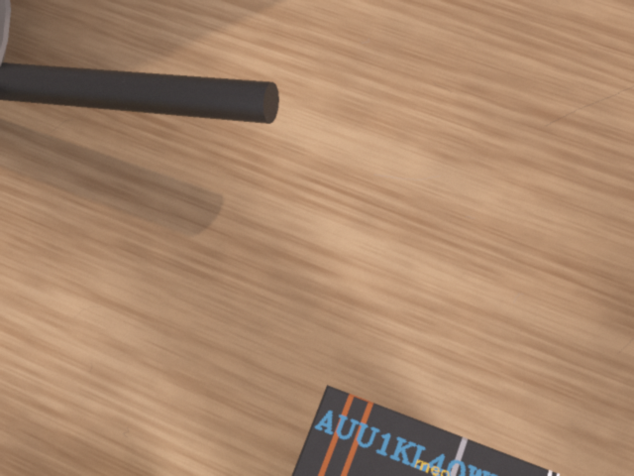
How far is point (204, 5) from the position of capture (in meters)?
0.557

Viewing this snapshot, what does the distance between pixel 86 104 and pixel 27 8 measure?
12.5 centimetres

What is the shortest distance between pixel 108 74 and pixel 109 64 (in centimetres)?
7.3

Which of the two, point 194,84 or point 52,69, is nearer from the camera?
point 194,84

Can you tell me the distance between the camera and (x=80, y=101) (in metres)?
0.486

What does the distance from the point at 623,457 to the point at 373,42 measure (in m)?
0.279

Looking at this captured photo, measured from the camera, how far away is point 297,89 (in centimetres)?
53.2

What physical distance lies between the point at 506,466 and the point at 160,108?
0.294m

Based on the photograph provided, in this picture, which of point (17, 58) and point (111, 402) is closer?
point (111, 402)

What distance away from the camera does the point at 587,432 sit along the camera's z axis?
1.483 ft

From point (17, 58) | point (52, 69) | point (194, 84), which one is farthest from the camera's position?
point (17, 58)

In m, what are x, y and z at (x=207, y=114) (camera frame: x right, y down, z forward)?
(-0.058, -0.066, 0.463)

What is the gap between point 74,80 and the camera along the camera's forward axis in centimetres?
48.3

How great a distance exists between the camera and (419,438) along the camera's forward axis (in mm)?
253

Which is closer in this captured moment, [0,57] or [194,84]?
[194,84]

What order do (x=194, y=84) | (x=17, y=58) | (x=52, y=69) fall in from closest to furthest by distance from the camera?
(x=194, y=84) < (x=52, y=69) < (x=17, y=58)

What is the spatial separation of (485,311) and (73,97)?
0.845 feet

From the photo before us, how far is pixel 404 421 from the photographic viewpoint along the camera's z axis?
0.835 feet

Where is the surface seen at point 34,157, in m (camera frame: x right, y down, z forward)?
(-0.172, -0.049, 0.530)

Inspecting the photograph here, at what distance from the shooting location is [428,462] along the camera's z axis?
0.250 metres

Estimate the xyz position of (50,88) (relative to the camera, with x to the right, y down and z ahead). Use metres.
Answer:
(-0.150, -0.084, 0.488)

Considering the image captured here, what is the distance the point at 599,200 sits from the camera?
19.43 inches

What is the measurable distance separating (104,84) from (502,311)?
9.88 inches
